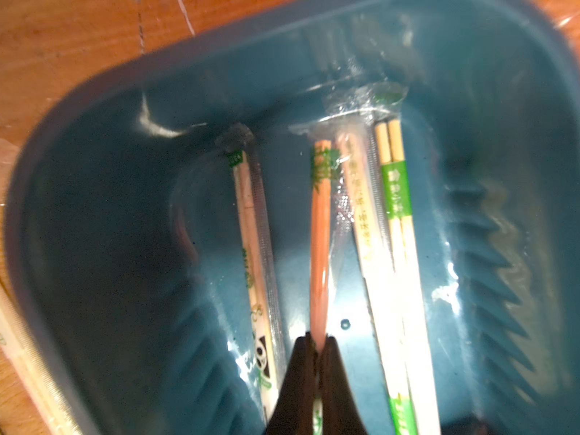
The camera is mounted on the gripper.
1. What depth does the camera see pixel (539, 45) at in centimeters? A rough figure will do. Don't use digits.
six centimetres
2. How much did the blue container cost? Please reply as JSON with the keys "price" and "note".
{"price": null, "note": "The photo doesn't show what the container cost."}
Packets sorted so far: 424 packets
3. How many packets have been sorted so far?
424 packets
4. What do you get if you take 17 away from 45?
28
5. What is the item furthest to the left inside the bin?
Wrapped disposable chopsticks
6. Compare the depth of pixel (44, 106) and the box at (526, 113); which is closer to the camera?
the box at (526, 113)
7. Is pixel (451, 207) or pixel (33, 279) the nearer one?
pixel (33, 279)
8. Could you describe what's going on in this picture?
A dark gripper reaches down into a blue plastic bin that sits on a wooden surface. Inside the bin are several slim packets in clear wrappers with green markings, which look like disposable chopsticks. Part of another pale item shows outside the bin at the left edge.
